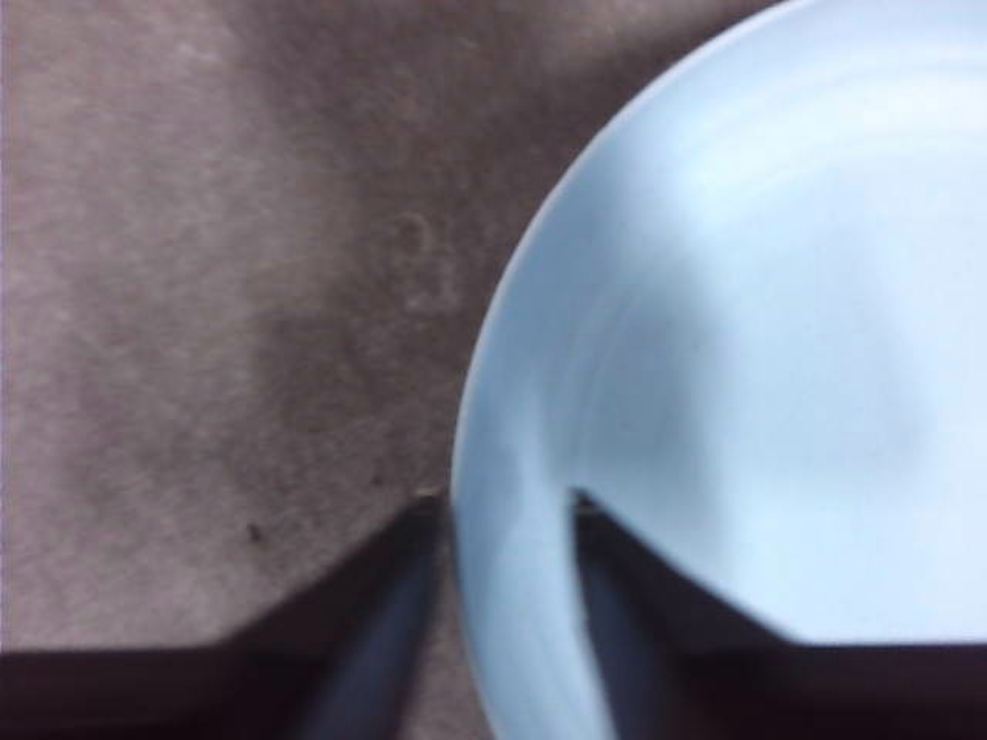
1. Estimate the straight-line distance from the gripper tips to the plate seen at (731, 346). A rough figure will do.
Approx. 0.06 metres
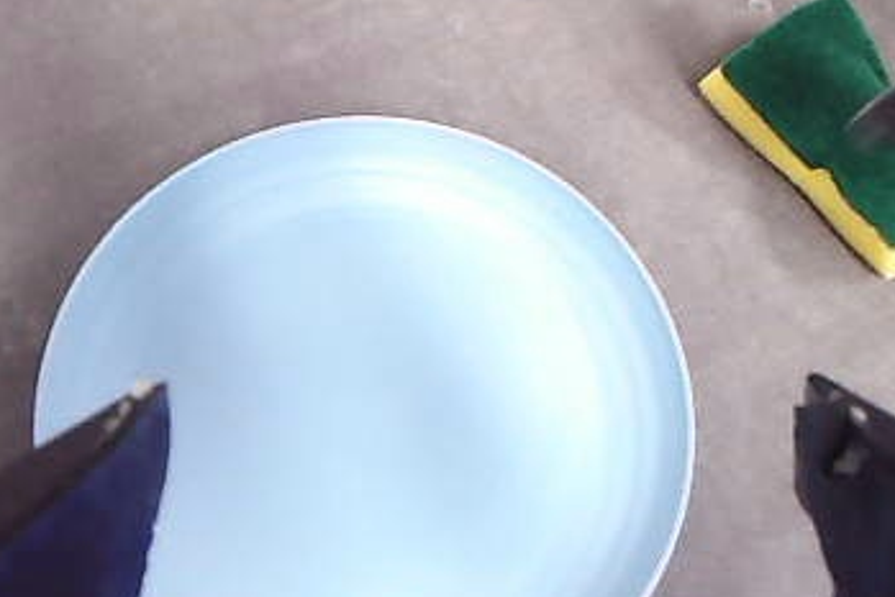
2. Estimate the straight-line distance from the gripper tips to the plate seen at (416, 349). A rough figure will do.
Approx. 0.26 metres
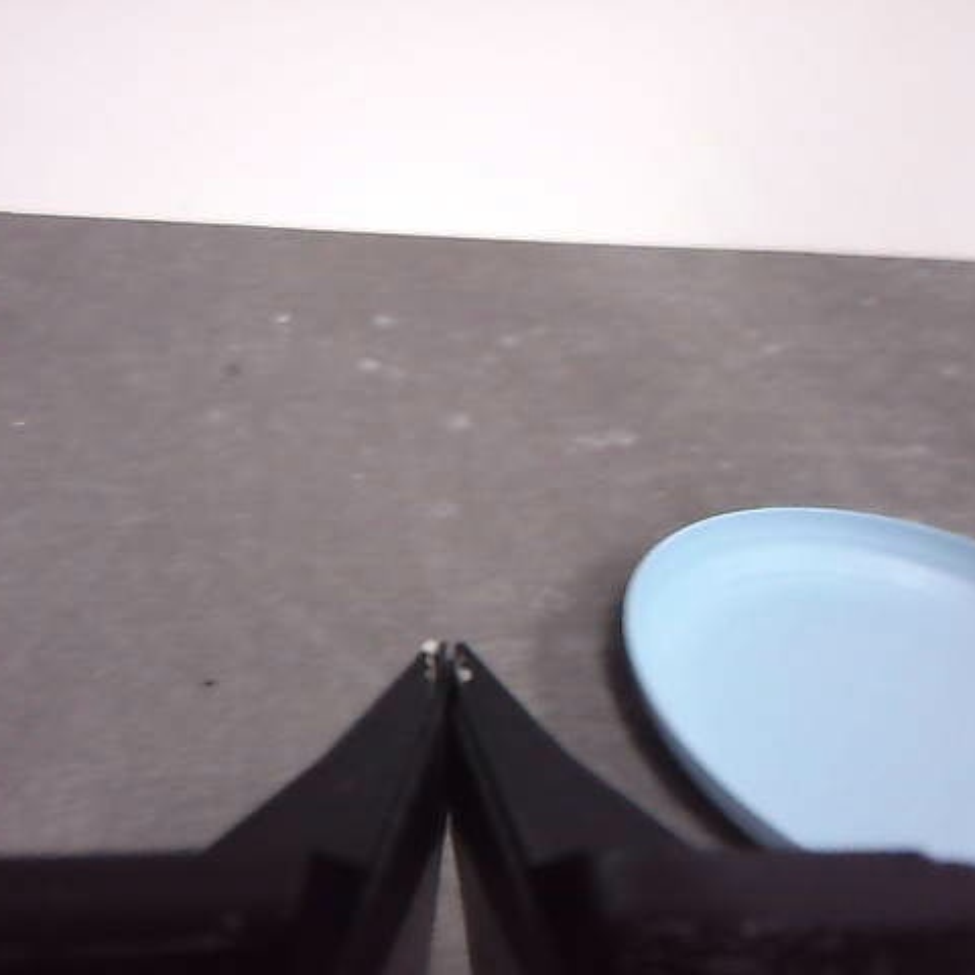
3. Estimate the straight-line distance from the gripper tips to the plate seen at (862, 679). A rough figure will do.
Approx. 0.25 metres
